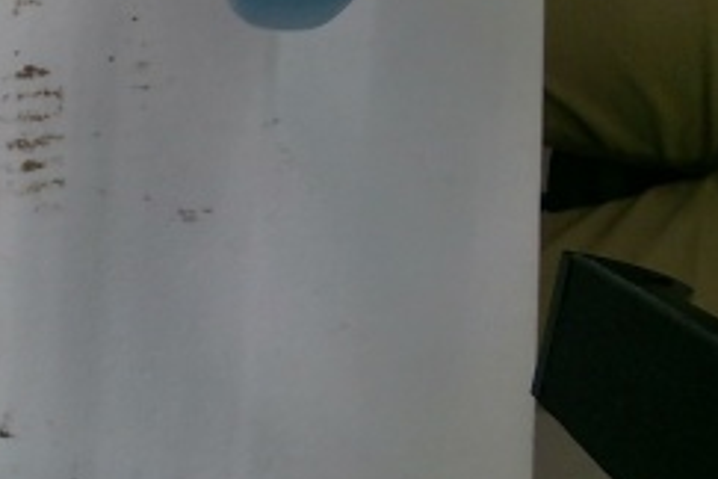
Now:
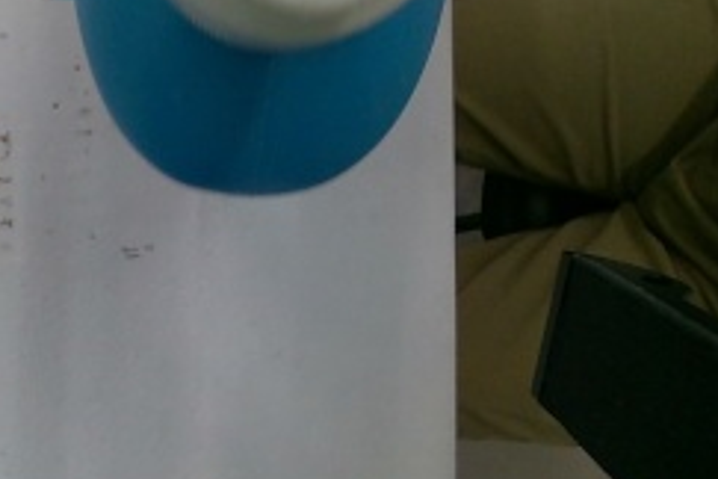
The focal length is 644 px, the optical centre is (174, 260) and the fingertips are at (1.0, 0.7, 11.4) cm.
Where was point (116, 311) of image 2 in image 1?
[171, 277]
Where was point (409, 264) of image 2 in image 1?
[486, 229]
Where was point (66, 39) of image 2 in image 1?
out of view
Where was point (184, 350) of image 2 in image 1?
[242, 319]
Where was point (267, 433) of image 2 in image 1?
[327, 410]
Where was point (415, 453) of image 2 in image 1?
[487, 438]
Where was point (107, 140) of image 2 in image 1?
[166, 95]
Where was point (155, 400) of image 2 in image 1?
[209, 371]
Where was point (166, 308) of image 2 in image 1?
[225, 275]
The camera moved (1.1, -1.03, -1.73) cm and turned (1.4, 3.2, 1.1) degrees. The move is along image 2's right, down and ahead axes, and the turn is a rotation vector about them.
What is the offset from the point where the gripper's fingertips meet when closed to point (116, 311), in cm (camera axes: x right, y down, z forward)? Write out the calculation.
Same point in image 1: (171, 277)
Lens distortion: small
With the camera's turn undone = (171, 277) rotated by (-1.4, -3.2, -1.1) degrees = (135, 293)
Disparity in x = 135 − 116 = 19 px
Pixels from centre = 135 − 174 = -39 px
Depth = (focal length × move right − pixels from centre × move ahead) ÷ disparity = (644 × 1.1 − (-39) × (-1.73)) ÷ 19 = (708.4 − 67.47) ÷ 19 = 640.93 ÷ 19 = 33.7 cm
Right of the camera = (x − centre x) × depth ÷ focal length = (116 − 174) × 33.7 ÷ 644 = -3.0 cm
Down from the camera = (y − centre y) × depth ÷ focal length = (311 − 260) × 33.7 ÷ 644 = 2.7 cm
Offset = (right, down, depth) − fingertips = (-3.0, 2.7, 33.7) − (1.0, 0.7, 11.4) = (-4.0, 2.0, 22.3) cm
Between the fingers? no
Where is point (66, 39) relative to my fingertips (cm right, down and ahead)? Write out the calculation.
Same point in image 1: out of view, so can't triangulate
Depth by eye ≈ 32.5 cm
Right of the camera = (x − centre x) × depth ÷ focal length = (66 − 174) × 32.5 ÷ 644 = -5.5 cm
Down from the camera = (y − centre y) × depth ÷ focal length = (39 − 260) × 32.5 ÷ 644 = -11.2 cm
Offset = (right, down, depth) − fingertips = (-5.5, -11.2, 32.5) − (1.0, 0.7, 11.4) = (-6.5, -11.9, 21.1) cm
Between the fingers? no
